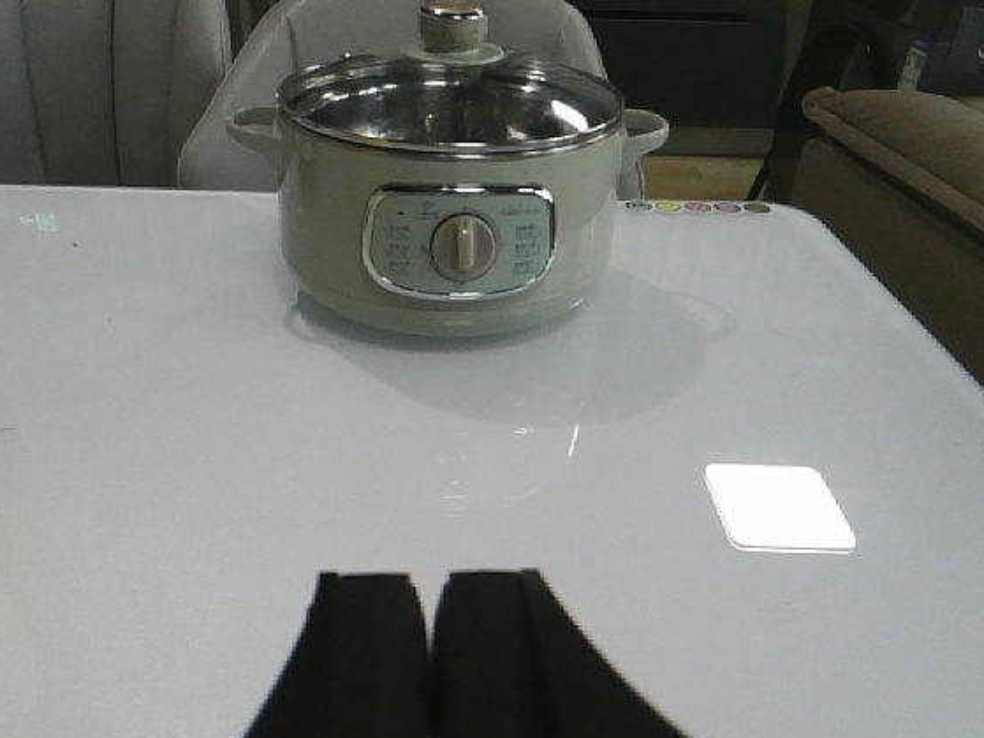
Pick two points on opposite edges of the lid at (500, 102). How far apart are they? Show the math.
Physical span ≈ 24.0 cm
Edges: (285, 81), (623, 115)
Span in the image = √((623 − 285)² + (115 − 81)²) = 340 px
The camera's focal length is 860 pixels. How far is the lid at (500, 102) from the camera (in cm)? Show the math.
Distance = focal length × physical span ÷ span in the image = 860 × 24.0 ÷ 340 = 60.7 cm
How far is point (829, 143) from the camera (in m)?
1.547
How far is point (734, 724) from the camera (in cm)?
34.8
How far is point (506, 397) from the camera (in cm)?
55.3
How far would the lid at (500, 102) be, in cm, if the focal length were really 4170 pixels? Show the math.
Distance = focal length × physical span ÷ span in the image = 4170 × 24.0 ÷ 340 = 294.4 cm
